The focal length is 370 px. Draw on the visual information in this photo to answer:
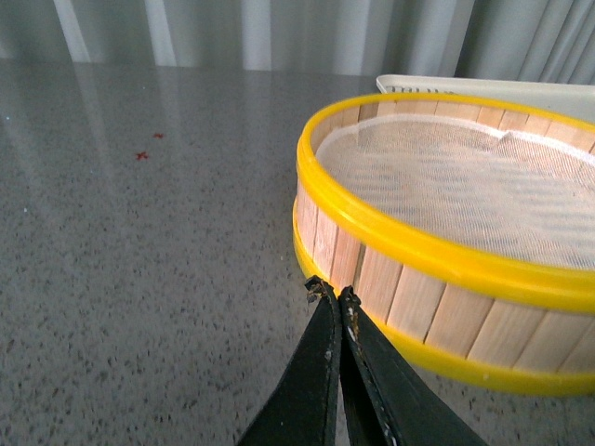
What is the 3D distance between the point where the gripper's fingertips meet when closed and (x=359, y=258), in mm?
68

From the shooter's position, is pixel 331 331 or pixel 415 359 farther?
pixel 415 359

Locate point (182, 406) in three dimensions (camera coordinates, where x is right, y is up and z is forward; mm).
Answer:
(-47, -73, 151)

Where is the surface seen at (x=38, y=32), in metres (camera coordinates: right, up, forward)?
(-0.430, 0.326, 0.611)

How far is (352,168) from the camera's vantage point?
268 mm

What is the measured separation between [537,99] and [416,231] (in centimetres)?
57.5

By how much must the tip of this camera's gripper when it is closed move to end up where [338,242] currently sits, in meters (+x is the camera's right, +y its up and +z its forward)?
(0.010, 0.015, 0.072)

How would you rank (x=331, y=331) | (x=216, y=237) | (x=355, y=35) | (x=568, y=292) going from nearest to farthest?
(x=331, y=331) < (x=568, y=292) < (x=216, y=237) < (x=355, y=35)

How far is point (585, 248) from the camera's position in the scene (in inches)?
8.07

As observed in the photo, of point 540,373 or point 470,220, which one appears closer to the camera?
point 540,373

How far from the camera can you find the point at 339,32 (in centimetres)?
60.8

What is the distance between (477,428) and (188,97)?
19.13 inches

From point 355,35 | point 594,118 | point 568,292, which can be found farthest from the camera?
point 355,35

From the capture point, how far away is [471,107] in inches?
11.91

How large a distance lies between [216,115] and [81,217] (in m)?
0.229

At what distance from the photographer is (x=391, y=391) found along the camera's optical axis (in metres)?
0.065

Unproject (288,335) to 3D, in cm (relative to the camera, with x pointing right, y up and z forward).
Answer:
(-0.4, -5.3, 18.2)

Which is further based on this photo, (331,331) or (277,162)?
(277,162)

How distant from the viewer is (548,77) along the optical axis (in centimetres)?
63.1

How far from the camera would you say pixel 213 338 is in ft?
0.586

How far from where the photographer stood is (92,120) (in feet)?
1.355

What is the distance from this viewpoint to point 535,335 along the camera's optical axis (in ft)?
0.466

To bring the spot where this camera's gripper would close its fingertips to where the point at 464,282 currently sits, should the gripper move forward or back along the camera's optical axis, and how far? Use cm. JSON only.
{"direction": "forward", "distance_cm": 3.6}

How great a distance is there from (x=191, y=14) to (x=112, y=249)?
50.7 cm

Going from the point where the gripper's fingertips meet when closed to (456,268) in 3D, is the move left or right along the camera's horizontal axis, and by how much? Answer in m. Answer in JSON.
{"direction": "right", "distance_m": 0.050}

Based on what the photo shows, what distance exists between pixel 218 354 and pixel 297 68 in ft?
1.908

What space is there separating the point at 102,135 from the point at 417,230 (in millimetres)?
353
